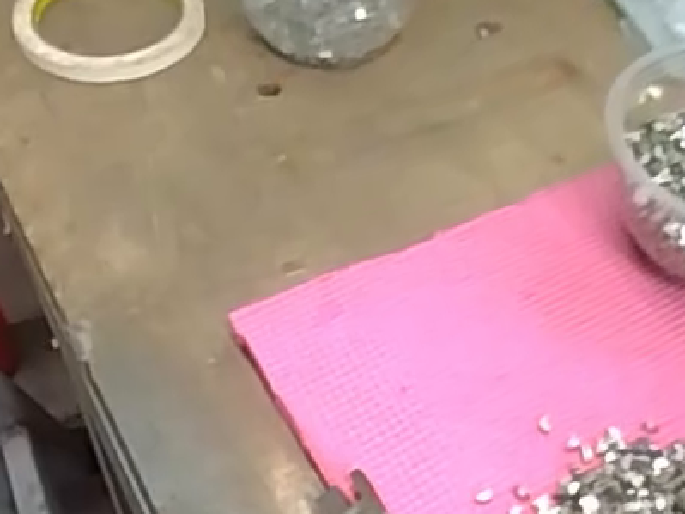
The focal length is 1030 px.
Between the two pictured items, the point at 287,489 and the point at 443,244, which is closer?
the point at 287,489

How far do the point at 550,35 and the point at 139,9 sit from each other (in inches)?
8.78

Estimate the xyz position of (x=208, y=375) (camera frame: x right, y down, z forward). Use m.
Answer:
(-0.053, 0.047, 0.413)

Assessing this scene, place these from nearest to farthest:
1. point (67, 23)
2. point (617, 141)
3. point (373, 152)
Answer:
point (617, 141), point (373, 152), point (67, 23)

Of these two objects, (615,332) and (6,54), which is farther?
(6,54)

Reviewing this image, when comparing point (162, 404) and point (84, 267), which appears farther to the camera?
point (84, 267)

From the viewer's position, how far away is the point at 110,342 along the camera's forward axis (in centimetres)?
42.7

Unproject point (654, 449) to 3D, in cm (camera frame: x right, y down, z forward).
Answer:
(11.5, 7.1, 37.5)

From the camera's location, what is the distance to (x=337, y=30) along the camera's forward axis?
1.788 feet

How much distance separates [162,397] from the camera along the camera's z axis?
0.405m

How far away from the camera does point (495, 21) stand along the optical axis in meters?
0.571

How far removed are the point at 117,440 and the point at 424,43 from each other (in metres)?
0.273

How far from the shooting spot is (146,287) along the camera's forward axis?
441 millimetres

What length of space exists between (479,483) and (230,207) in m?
0.178

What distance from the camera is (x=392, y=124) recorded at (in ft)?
1.676

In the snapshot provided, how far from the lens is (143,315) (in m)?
0.433

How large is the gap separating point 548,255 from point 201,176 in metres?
0.164

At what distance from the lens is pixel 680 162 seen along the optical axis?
436 millimetres

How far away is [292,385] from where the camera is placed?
0.397 meters

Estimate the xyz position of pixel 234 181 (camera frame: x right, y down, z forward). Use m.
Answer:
(-0.050, -0.035, 0.483)

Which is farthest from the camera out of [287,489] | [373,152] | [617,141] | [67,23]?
[67,23]

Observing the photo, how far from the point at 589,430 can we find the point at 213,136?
0.232 m

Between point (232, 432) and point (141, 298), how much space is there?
0.253 ft
